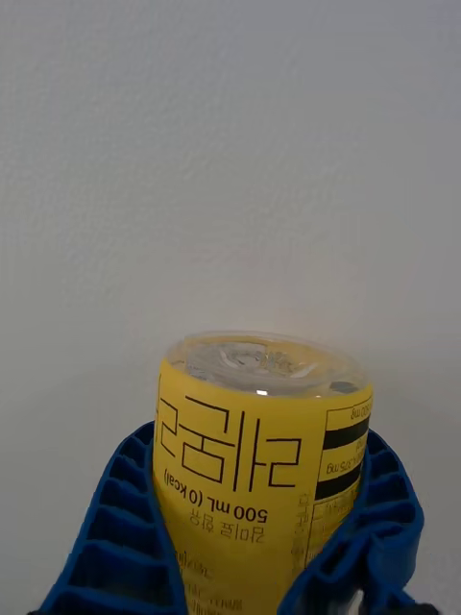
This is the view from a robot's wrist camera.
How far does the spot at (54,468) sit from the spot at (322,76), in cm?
approx. 25.2cm
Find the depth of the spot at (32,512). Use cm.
approx. 23.1cm
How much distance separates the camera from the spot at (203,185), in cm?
approx. 18.2cm
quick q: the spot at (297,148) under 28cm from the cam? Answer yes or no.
yes
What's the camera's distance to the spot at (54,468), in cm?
approx. 22.1cm
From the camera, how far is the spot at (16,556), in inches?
approx. 9.4in
